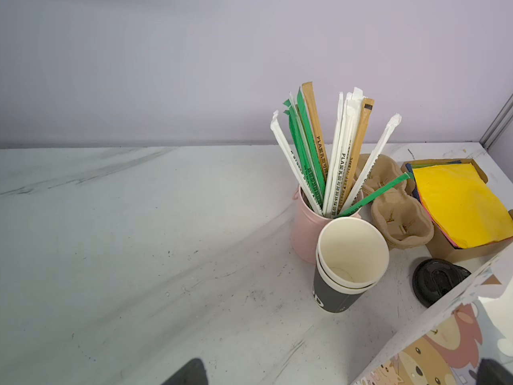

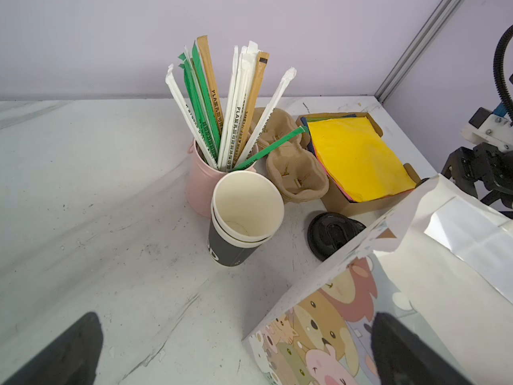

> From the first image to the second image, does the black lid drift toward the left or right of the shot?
left
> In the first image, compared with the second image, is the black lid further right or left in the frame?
right
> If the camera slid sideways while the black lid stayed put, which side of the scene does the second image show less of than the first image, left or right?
left
